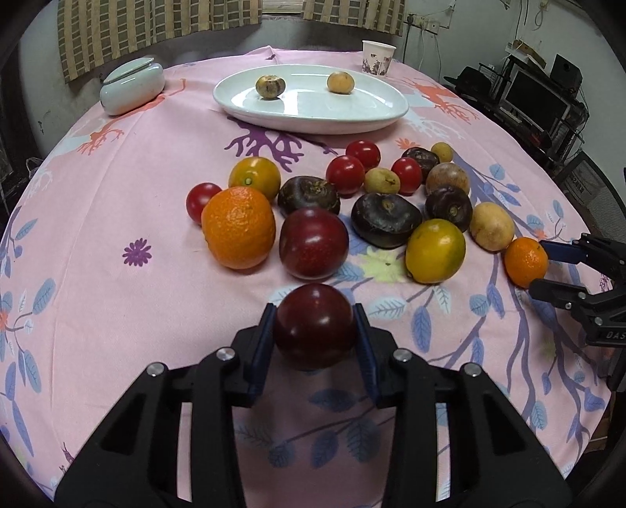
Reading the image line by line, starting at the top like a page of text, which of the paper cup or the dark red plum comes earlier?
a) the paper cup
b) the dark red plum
a
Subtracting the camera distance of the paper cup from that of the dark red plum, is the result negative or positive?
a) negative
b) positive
a
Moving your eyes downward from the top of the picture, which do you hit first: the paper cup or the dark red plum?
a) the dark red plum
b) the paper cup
b
